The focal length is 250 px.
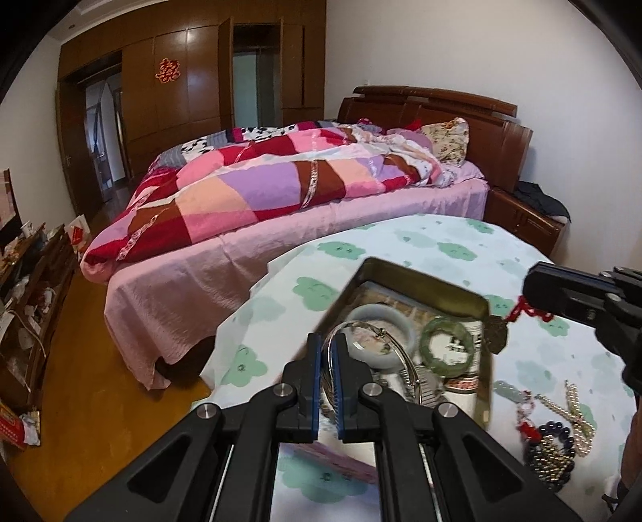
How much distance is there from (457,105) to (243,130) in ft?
5.521

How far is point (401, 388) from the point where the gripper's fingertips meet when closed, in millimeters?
103

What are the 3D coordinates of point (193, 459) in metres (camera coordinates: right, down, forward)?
(-0.033, 0.047, 0.044)

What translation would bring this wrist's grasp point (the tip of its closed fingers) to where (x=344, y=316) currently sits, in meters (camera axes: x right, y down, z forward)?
(0.021, 0.006, 0.119)

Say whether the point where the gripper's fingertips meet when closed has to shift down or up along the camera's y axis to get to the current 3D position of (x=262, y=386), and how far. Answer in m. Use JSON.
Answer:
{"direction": "down", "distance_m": 0.055}

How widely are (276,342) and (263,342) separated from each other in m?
0.012

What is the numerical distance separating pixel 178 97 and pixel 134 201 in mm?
2154

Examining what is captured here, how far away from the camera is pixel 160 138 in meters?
2.074

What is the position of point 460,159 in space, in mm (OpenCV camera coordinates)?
(864, -740, 1251)

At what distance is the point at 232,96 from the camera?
2.057 meters

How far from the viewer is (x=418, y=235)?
38.3 cm

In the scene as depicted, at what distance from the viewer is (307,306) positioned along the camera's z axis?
25.6 centimetres

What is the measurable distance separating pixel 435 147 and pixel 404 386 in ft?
5.238

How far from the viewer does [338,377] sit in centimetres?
8.8

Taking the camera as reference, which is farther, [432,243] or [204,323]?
[204,323]

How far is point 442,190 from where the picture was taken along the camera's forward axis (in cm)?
107.3

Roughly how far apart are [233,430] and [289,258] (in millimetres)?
306

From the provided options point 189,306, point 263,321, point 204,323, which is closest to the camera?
point 263,321

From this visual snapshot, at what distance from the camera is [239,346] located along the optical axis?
0.709 feet

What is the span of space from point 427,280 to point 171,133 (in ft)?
10.301

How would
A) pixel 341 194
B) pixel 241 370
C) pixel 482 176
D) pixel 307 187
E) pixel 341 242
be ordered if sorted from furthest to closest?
pixel 482 176
pixel 341 194
pixel 307 187
pixel 341 242
pixel 241 370

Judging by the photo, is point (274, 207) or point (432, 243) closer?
point (432, 243)

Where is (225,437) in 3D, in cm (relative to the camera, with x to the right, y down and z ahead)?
(-3.1, 5.0, 6.1)

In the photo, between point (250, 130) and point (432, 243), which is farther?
point (250, 130)

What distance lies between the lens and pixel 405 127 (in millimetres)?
1557

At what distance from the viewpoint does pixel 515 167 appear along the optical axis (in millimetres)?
1074

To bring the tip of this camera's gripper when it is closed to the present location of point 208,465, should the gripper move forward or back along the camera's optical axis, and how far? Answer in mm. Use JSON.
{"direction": "back", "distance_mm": 83}
